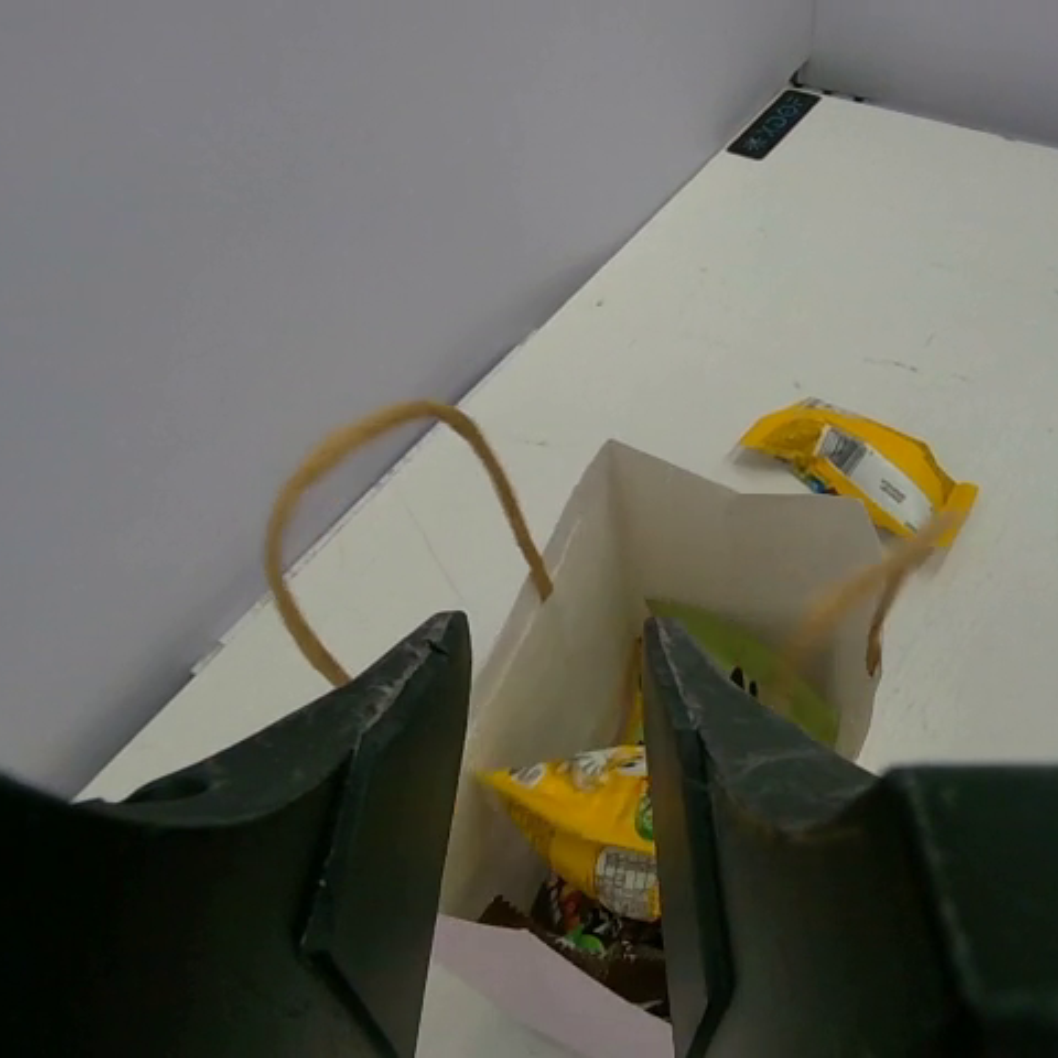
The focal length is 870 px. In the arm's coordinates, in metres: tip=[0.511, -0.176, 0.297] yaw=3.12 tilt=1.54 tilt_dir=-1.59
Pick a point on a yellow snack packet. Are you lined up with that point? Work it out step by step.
Yellow snack packet: at (847, 452)
Where the gripper would land, going straight down: (608, 818)
Offset right in the image ≈ 0.121 m
Offset up in the image ≈ 0.253 m
Image right, in the arm's axes = (cos(yaw), sin(yaw)) = (cos(3.12), sin(3.12)) = (-1.000, 0.022)
Image up, in the arm's axes = (-sin(yaw), cos(yaw)) = (-0.022, -1.000)
Move = offset right × image right + offset up × image up = 0.121 × (-1.000, 0.022) + 0.253 × (-0.022, -1.000) = (-0.127, -0.250) m
Target = tip + move = (0.511, -0.176) + (-0.127, -0.250) = (0.384, -0.426) m
Distance to move = √((-0.127)² + (-0.250)²) = 0.280 m
Lined up (within 0.02 m)? 0.280 ≥ 0.02, so no
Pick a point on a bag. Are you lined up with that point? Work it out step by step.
Bag: at (646, 530)
Where the gripper would land, going straight down: (608, 818)
Offset right in the image ≈ 0.013 m
Offset up in the image ≈ 0.093 m
Image right, in the arm's axes = (cos(yaw), sin(yaw)) = (cos(3.12), sin(3.12)) = (-1.000, 0.022)
Image up, in the arm's axes = (-sin(yaw), cos(yaw)) = (-0.022, -1.000)
Move = offset right × image right + offset up × image up = 0.013 × (-1.000, 0.022) + 0.093 × (-0.022, -1.000) = (-0.015, -0.093) m
Target = tip + move = (0.511, -0.176) + (-0.015, -0.093) = (0.496, -0.269) m
Distance to move = √((-0.015)² + (-0.093)²) = 0.094 m
Lined up (within 0.02 m)? 0.094 ≥ 0.02, so no
